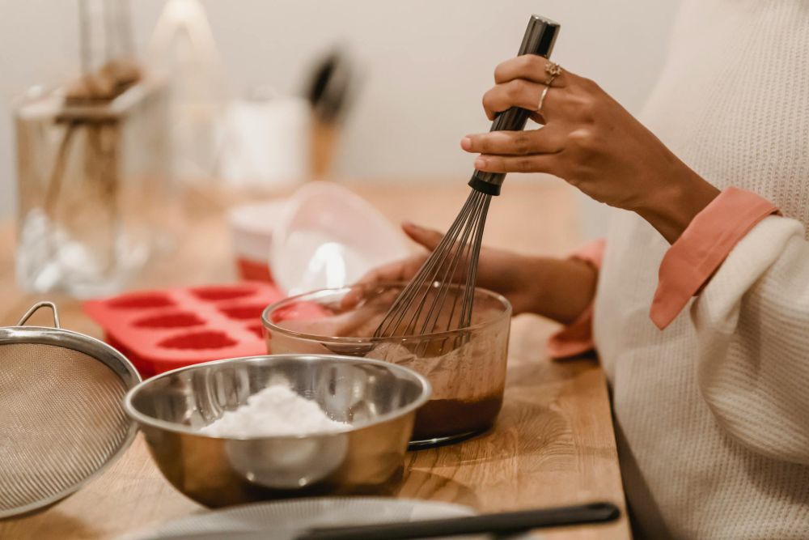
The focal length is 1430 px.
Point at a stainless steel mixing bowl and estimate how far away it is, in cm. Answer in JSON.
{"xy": [280, 457], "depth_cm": 89.6}
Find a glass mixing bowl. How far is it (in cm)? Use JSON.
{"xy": [426, 354], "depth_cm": 103.3}
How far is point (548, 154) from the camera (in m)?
1.021
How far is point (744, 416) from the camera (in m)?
1.058
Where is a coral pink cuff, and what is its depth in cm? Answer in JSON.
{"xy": [704, 250], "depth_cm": 101.7}
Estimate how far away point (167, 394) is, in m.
0.976
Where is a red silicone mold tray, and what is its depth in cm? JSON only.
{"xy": [184, 324], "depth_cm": 134.5}
